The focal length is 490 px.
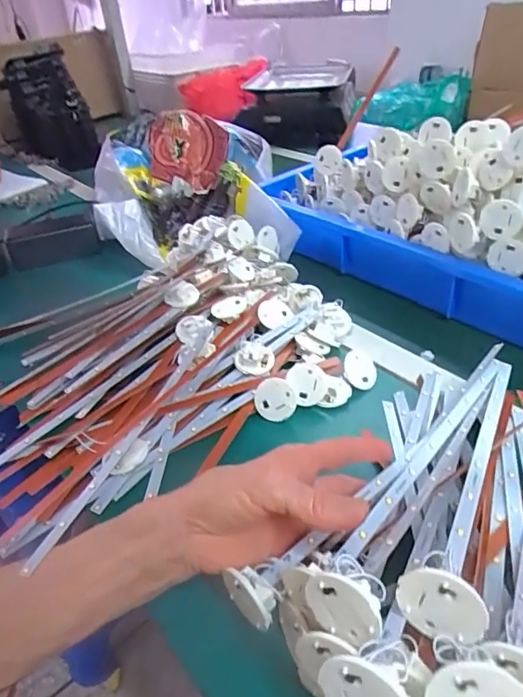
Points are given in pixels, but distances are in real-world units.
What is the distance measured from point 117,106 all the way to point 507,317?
164.9 cm

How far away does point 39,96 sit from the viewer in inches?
49.54

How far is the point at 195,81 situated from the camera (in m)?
1.47

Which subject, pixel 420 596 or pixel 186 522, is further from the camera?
pixel 186 522

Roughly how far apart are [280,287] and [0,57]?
127.8 cm

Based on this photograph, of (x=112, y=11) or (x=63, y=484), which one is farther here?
(x=112, y=11)

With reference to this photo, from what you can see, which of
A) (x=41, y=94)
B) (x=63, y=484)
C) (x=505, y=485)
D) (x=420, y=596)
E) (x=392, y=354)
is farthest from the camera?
(x=41, y=94)

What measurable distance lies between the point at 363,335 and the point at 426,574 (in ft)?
1.16

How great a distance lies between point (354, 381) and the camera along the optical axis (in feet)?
1.53

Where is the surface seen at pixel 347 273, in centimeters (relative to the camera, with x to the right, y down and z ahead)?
(11.6, -10.1, 65.9)

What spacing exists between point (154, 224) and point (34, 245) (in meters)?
0.19

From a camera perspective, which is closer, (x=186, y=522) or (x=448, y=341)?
(x=186, y=522)

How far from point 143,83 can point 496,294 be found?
1536mm

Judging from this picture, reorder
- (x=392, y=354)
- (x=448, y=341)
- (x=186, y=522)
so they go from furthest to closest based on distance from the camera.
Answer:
(x=448, y=341) > (x=392, y=354) > (x=186, y=522)

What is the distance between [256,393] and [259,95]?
965 millimetres

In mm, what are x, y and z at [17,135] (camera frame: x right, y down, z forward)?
(-719, -628, 1435)

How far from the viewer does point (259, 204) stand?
68.8 cm

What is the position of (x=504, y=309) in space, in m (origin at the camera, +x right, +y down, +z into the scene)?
(0.248, -0.040, 0.497)

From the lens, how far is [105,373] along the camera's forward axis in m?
0.48

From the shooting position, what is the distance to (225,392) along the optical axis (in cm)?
45.9

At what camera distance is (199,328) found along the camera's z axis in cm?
51.1

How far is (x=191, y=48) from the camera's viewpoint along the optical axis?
158.0cm

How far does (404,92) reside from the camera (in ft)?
7.97
